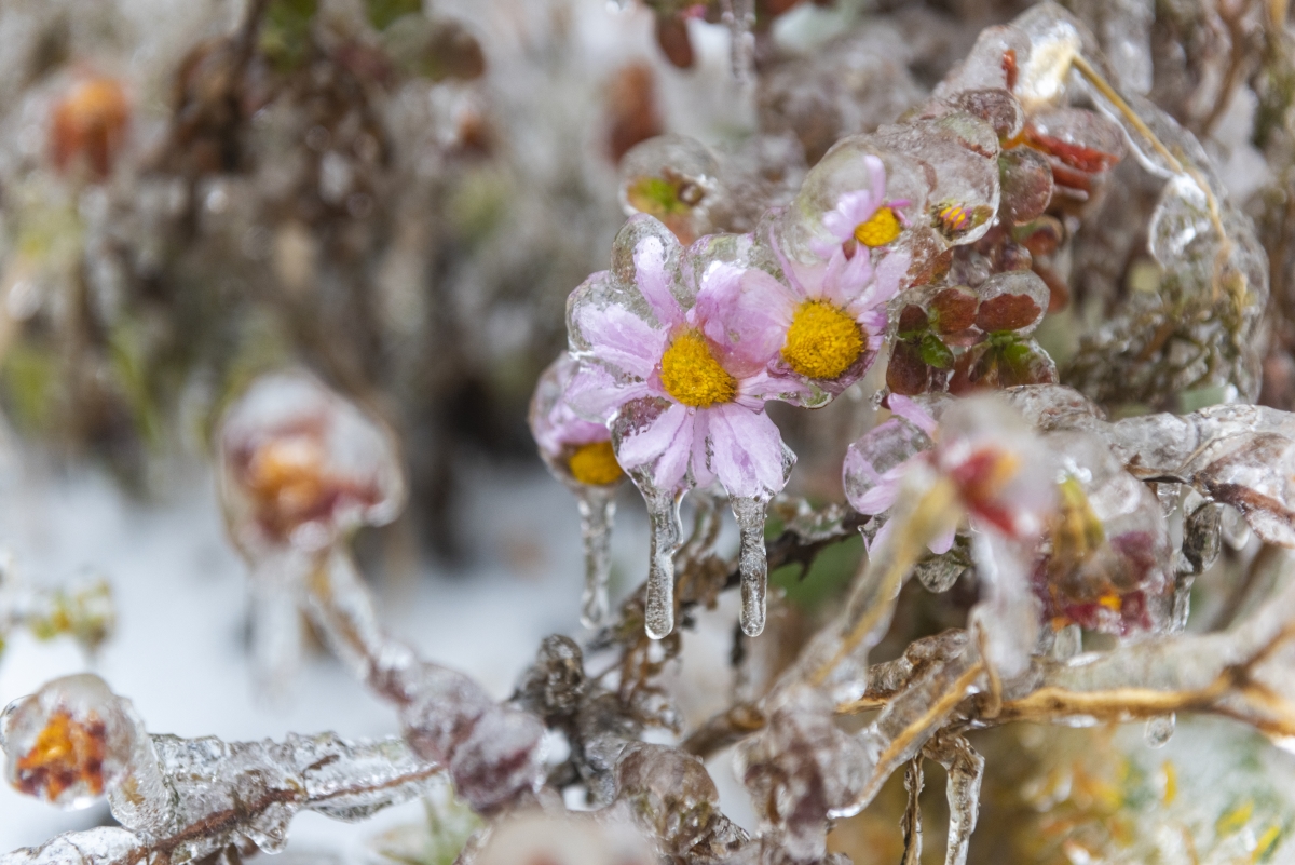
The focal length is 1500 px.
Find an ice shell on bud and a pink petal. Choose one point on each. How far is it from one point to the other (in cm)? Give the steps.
Ice shell on bud: pixel (1106, 541), depth ≈ 20.2 cm
Pink petal: pixel (744, 316), depth ≈ 21.2 cm
Difference in the image plane ≈ 5.7 cm
Depth difference = 21.2 − 20.2 = 1.0 cm
Straight-line distance = √(difference in the image plane² + depth difference²) = √(5.7² + 1.0²) = 5.8 cm
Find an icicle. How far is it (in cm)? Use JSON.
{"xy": [662, 563], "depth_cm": 23.1}
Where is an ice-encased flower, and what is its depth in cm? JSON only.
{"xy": [680, 395], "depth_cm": 22.0}
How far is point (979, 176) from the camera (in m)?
0.21
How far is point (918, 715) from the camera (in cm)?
20.5
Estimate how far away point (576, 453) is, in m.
0.24
